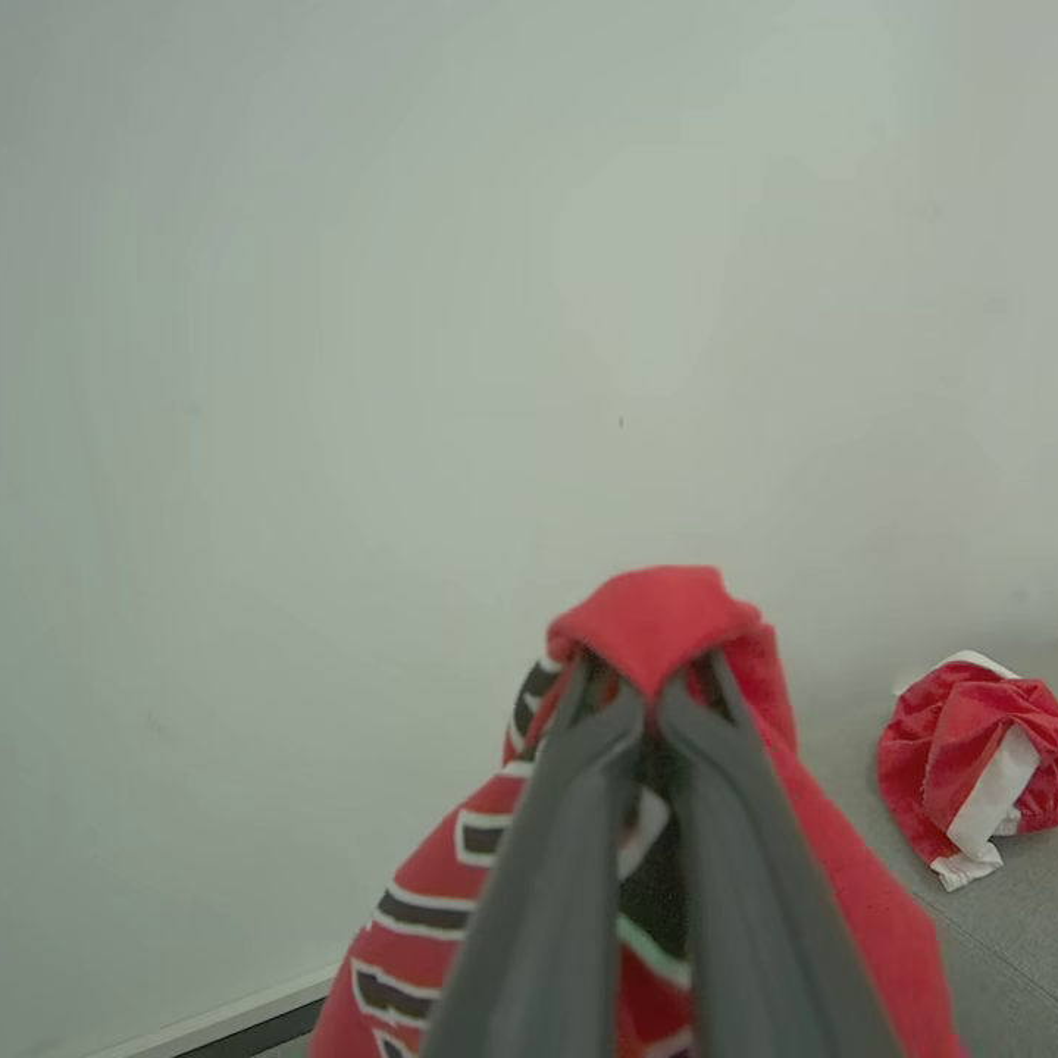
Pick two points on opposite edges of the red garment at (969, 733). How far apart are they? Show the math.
Physical size ~ 15.5 cm
Endpoints: (930, 673), (1033, 830)
Size in the image = sqrt((1033 - 930)**2 + (830 - 673)**2) = 188 px
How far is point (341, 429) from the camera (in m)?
0.541
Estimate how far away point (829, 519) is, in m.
0.894
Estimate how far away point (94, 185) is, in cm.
41.7
